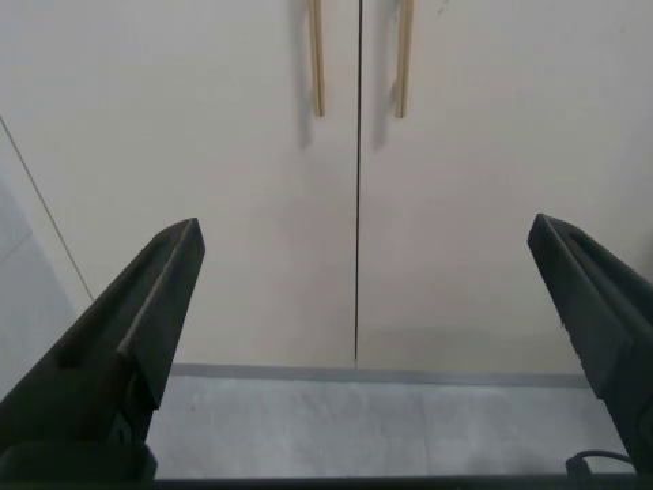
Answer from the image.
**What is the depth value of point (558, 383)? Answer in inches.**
32.0 in.

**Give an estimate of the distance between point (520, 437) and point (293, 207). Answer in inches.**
22.8 in.

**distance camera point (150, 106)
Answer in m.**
0.475 m.

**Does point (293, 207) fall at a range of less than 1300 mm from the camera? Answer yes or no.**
Yes.

